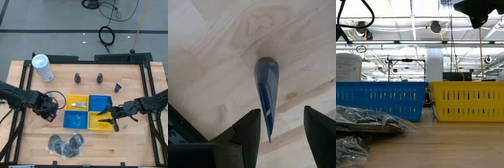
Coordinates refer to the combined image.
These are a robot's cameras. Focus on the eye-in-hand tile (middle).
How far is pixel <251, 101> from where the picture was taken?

That's 8.5 inches.

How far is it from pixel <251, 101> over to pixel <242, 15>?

Around 4.4 inches, point to point.

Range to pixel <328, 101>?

Close to 8.0 inches.

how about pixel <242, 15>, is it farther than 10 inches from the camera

no

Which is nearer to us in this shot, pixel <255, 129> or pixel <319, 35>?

Pixel <255, 129> is the nearer one.

